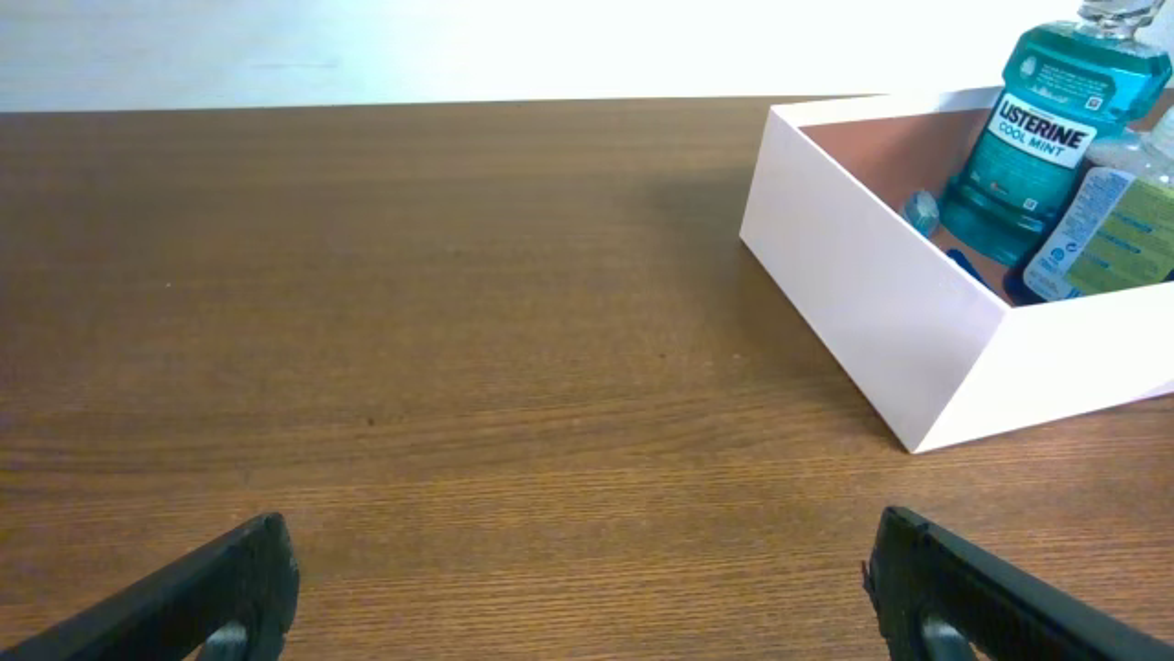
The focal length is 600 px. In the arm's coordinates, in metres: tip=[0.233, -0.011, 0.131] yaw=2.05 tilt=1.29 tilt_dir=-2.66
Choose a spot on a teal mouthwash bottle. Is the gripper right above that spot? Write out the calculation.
Teal mouthwash bottle: pixel (1086, 76)
Where the gripper would land: below the image
Offset right in the image ≈ 0.270 m
Offset up in the image ≈ 0.286 m
Image right, in the arm's axes = (cos(yaw), sin(yaw)) = (cos(2.05), sin(2.05)) = (-0.461, 0.887)
Image up, in the arm's axes = (-sin(yaw), cos(yaw)) = (-0.887, -0.461)
Move = offset right * image right + offset up * image up = 0.270 * (-0.461, 0.887) + 0.286 * (-0.887, -0.461) = (-0.378, 0.108) m
New position = tip + move = (0.233, -0.011) + (-0.378, 0.108) = (-0.145, 0.097) m
Distance to move = sqrt((-0.378)^2 + 0.108^2) = 0.393 m
Lined up (within 0.02 m)? 0.393 >= 0.02, so no
